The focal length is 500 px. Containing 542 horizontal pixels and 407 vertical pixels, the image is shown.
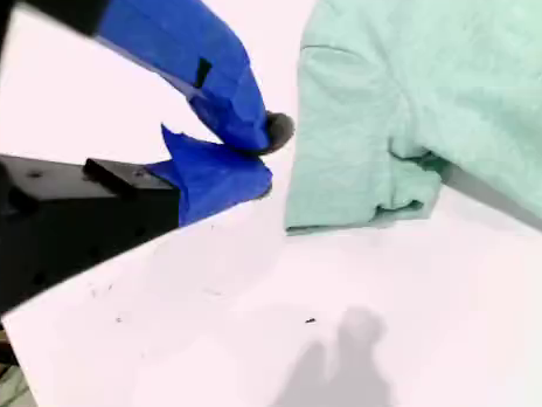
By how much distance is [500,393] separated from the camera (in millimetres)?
147

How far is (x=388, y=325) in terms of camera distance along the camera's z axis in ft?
0.58

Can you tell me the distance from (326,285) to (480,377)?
0.07 metres

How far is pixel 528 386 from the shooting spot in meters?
0.14

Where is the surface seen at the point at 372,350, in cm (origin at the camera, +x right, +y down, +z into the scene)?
(3.6, 5.7, 17.7)

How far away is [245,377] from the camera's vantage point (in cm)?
20.6

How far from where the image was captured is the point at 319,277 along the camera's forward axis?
0.669 feet

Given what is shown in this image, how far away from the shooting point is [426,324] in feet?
0.55

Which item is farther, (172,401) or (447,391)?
(172,401)

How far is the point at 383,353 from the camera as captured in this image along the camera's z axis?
174 millimetres

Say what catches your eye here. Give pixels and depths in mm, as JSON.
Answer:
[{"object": "slightly rumpled sleeve hem", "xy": [375, 199], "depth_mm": 190}]

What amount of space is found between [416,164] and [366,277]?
5.2 centimetres

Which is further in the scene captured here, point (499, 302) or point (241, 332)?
point (241, 332)

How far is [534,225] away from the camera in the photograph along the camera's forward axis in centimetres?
16.1

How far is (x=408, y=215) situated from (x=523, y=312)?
5.5cm

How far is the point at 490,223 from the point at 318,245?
2.77 inches

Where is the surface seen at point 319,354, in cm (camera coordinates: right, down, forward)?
(1.8, 6.2, 18.9)

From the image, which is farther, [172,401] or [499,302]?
[172,401]
